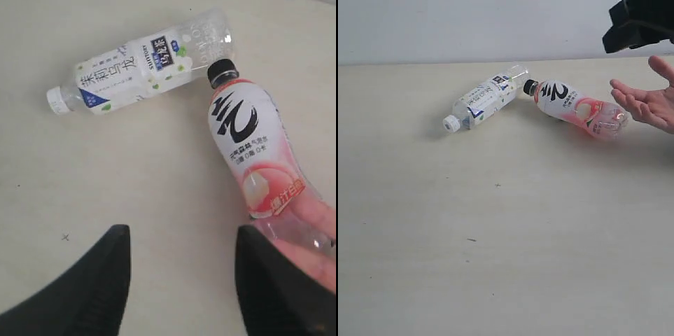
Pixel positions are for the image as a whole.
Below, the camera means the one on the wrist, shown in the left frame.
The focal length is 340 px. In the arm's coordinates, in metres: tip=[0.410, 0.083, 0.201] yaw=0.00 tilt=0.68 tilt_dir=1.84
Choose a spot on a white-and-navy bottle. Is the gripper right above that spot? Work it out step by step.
White-and-navy bottle: pixel (141, 59)
Spot straight below the gripper: (228, 257)
Error right in the image ≈ -0.082 m
Error up in the image ≈ 0.197 m
Image right, in the arm's axes = (cos(yaw), sin(yaw)) = (cos(0.00), sin(0.00)) = (1.000, 0.000)
Image up, in the arm's axes = (-sin(yaw), cos(yaw)) = (0.000, 1.000)
Move = error right · image right + error up · image up = -0.082 · (1.000, 0.000) + 0.197 · (0.000, 1.000) = (-0.082, 0.197) m
New position = tip + move = (0.410, 0.083) + (-0.082, 0.197) = (0.328, 0.280) m
Distance to move = √((-0.082)² + 0.197²) = 0.213 m
Lined up (within 0.02 m)? 0.213 ≥ 0.02, so no
